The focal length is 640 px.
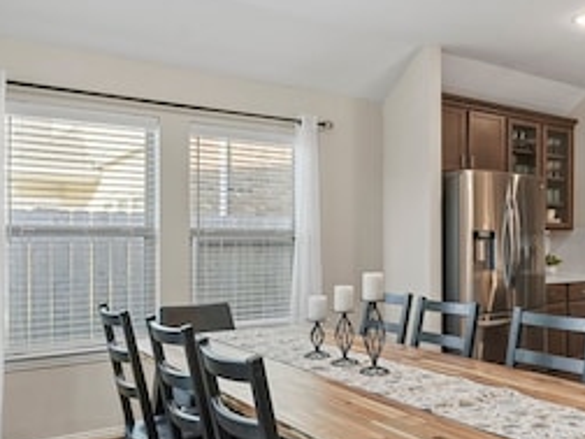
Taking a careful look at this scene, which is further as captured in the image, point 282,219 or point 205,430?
point 282,219

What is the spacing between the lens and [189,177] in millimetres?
4615

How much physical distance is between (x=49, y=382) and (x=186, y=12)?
238 centimetres

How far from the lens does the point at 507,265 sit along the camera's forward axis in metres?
4.79

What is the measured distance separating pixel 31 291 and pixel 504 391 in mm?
3117

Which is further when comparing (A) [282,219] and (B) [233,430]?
(A) [282,219]

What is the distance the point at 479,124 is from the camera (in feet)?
17.3

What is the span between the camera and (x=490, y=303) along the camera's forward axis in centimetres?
473

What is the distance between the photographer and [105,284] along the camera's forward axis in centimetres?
437

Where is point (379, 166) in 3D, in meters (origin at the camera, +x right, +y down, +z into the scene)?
(0.75, -0.44, 5.24)

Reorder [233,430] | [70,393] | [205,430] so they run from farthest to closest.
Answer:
[70,393], [205,430], [233,430]

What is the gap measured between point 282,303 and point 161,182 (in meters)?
1.24

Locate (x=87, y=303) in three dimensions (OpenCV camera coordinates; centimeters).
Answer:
(-123, 54, 431)

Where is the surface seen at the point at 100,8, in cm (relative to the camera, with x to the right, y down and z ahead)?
(-104, -120, 404)

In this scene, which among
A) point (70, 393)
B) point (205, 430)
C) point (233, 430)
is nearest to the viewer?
point (233, 430)

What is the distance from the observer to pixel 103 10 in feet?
13.3

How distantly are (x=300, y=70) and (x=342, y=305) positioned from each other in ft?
8.79

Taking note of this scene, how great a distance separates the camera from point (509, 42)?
14.7 ft

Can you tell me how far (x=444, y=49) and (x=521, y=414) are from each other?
3.59 meters

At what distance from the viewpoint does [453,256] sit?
4736 millimetres

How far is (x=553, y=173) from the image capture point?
230 inches

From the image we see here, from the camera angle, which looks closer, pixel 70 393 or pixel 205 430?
pixel 205 430

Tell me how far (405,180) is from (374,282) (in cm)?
252
